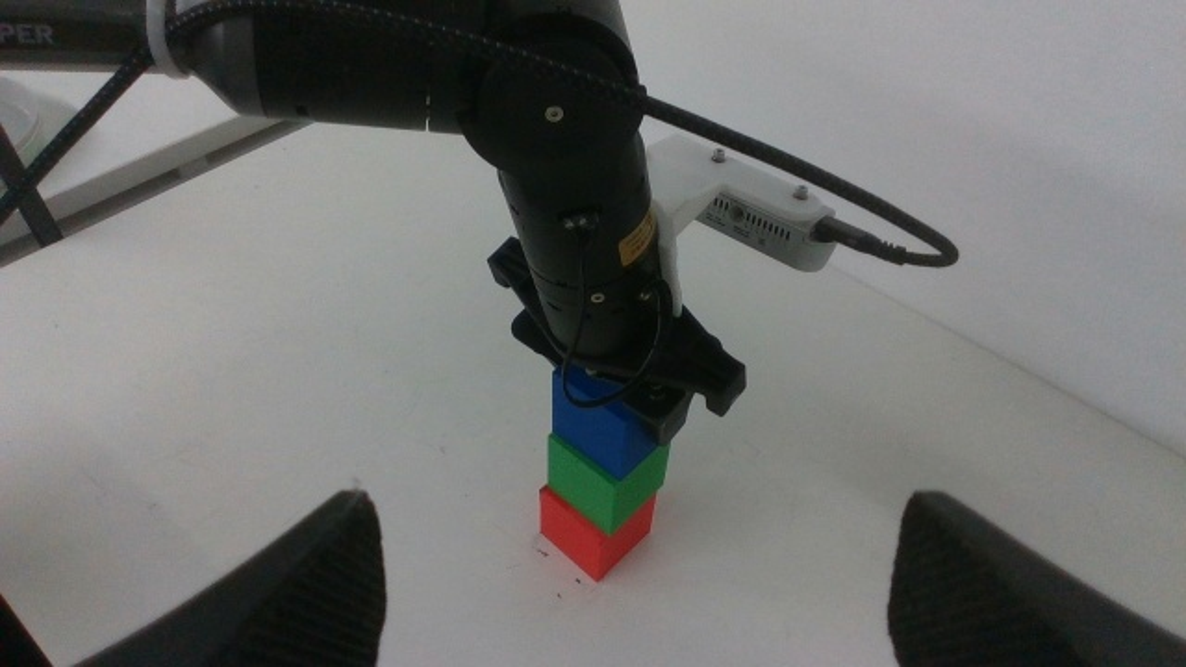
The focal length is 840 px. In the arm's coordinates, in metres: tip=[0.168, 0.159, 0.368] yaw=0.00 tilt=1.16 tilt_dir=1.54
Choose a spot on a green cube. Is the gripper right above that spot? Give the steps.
Green cube: at (606, 499)
Spot straight below the gripper: below the image
Error right in the image ≈ 0.020 m
Error up in the image ≈ 0.200 m
Image right, in the arm's axes = (cos(yaw), sin(yaw)) = (cos(0.00), sin(0.00)) = (1.000, 0.000)
Image up, in the arm's axes = (-sin(yaw), cos(yaw)) = (0.000, 1.000)
Move = error right × image right + error up × image up = 0.020 × (1.000, 0.000) + 0.200 × (0.000, 1.000) = (0.020, 0.200) m
New position = tip + move = (0.168, 0.159) + (0.020, 0.200) = (0.188, 0.359) m
Distance to move = √(0.020² + 0.200²) = 0.201 m
Lined up (within 0.02 m)? 0.201 ≥ 0.02, so no
